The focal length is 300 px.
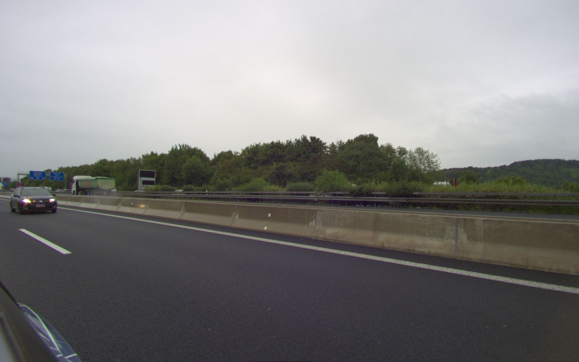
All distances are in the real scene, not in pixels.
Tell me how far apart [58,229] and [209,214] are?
17.4 feet

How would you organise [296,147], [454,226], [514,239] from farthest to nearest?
[296,147]
[454,226]
[514,239]

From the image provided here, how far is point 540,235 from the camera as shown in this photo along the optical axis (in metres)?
5.17

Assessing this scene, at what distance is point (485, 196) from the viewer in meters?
20.7

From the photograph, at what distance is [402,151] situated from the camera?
57.6 meters

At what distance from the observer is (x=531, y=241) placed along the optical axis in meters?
5.32

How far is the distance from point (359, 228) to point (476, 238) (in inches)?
97.7

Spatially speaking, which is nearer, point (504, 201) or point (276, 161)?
point (504, 201)

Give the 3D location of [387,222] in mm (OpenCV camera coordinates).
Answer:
(2393, 964, 7021)

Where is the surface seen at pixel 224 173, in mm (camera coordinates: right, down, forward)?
(-15018, -1459, 74195)

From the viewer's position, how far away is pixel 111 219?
13949 mm

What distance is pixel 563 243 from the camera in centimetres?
502

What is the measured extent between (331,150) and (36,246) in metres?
58.4

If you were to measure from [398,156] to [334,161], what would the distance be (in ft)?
40.2

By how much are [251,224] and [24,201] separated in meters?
16.1

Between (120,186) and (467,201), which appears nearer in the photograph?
(467,201)

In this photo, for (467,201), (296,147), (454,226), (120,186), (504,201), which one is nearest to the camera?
(454,226)

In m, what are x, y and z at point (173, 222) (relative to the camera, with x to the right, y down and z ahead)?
(-4.53, 1.70, 12.26)

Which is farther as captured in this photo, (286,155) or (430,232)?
(286,155)

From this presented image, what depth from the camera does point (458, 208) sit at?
2060cm

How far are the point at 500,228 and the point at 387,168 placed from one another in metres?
50.8

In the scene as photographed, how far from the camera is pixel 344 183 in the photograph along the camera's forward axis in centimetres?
2623

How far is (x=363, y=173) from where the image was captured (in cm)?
5201
